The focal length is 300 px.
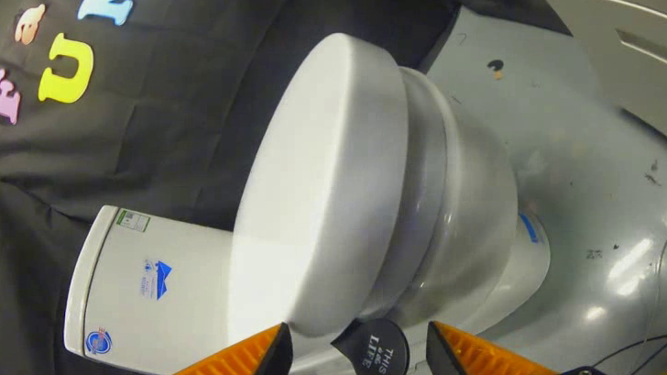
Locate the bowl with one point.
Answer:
(473, 203)

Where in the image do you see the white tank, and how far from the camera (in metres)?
(152, 285), 0.397 metres

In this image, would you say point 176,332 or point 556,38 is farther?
point 556,38

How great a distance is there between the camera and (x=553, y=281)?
14.20 inches

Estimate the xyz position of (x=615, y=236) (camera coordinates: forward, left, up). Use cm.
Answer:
(30.1, -42.7, -7.7)

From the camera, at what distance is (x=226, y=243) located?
0.54 meters

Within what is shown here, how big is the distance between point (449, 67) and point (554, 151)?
0.46 meters

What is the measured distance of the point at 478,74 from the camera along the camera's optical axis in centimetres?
65.6

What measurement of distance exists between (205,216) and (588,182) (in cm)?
122.9

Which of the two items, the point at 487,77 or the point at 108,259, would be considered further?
the point at 487,77

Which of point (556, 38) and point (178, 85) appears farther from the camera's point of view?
point (178, 85)

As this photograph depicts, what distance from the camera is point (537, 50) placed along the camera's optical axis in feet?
1.69

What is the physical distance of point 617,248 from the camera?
28.9 cm

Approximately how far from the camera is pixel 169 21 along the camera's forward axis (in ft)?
2.39

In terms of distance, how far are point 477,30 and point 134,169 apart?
1310 millimetres

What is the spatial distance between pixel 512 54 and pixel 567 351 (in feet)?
2.41

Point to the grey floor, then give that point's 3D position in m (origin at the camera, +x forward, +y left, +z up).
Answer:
(592, 166), at (0.367, -0.432, 0.051)

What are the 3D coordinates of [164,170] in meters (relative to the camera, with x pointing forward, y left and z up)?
(1.020, 0.647, 0.085)

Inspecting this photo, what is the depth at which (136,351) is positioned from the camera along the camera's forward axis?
29.9 cm

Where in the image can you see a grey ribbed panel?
(647, 19)

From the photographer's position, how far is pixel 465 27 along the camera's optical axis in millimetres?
746
